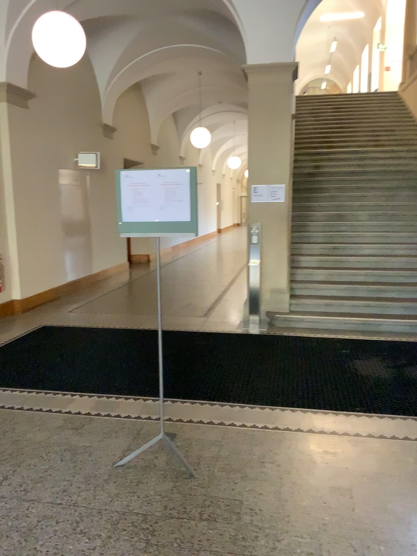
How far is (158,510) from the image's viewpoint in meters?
2.43

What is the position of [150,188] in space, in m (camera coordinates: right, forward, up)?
(-0.34, 2.72, 0.49)

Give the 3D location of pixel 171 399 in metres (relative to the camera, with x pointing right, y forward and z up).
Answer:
(-0.29, 3.78, -1.04)

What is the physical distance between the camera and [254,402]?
3732mm

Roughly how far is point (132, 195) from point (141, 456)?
1632 mm

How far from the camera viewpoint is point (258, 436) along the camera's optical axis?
3189 mm

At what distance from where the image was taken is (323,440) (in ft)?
10.2

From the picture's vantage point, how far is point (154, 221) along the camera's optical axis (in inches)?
107

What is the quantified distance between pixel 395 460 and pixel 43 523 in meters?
2.07

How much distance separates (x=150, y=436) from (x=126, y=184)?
67.3 inches

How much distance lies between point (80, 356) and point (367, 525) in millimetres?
3303

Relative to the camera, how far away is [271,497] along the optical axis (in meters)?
2.53

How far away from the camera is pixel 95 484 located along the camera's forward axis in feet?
8.72

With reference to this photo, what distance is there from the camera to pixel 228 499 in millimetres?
2514

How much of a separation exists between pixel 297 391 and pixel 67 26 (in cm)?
393

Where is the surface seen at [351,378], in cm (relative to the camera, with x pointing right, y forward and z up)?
(130, 418, -96)

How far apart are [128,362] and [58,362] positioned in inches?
27.4

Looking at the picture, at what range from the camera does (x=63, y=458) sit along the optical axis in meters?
2.93
